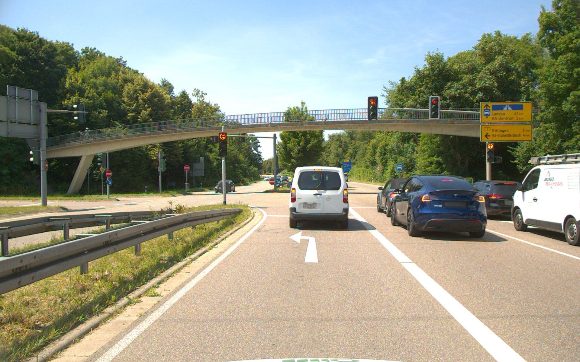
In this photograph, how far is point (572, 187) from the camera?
38.7ft

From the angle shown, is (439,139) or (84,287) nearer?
(84,287)

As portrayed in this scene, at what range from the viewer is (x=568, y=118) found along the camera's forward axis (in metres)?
31.7

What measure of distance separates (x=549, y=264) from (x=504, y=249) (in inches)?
69.2

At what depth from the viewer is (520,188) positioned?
14441mm

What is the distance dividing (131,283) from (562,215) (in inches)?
414

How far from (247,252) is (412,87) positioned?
40050mm

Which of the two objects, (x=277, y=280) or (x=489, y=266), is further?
(x=489, y=266)

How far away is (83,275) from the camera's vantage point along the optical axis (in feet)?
21.7

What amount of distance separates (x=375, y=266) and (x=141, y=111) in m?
63.1

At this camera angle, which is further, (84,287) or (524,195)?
(524,195)

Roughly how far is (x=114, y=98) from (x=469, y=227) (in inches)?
2435

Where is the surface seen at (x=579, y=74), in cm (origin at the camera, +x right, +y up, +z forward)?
(1579, 551, 2708)

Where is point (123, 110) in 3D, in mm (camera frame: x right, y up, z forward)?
(-23174, 8761, 66089)

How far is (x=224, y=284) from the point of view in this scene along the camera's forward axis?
6.81m

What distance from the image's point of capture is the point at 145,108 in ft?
219

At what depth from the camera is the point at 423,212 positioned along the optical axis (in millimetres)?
12459

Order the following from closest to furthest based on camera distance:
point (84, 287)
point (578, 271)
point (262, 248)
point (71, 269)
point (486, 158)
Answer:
point (71, 269), point (84, 287), point (578, 271), point (262, 248), point (486, 158)

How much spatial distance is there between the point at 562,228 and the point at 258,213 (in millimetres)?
11347

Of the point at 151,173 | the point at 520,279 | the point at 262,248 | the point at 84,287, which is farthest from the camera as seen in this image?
the point at 151,173

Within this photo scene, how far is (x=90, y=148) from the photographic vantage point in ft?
178

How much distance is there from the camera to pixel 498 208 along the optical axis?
1820 centimetres

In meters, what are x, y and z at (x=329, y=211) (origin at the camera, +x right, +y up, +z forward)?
(1.02, -0.94, 14.25)
